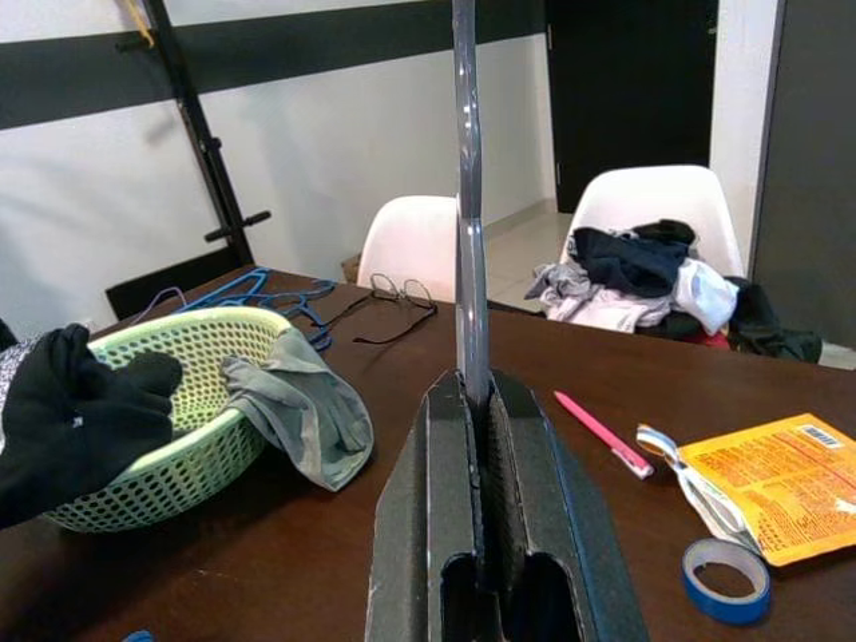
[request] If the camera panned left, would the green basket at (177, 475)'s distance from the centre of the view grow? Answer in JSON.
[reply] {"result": "no"}
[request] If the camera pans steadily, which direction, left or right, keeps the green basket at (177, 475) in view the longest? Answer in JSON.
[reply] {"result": "left"}
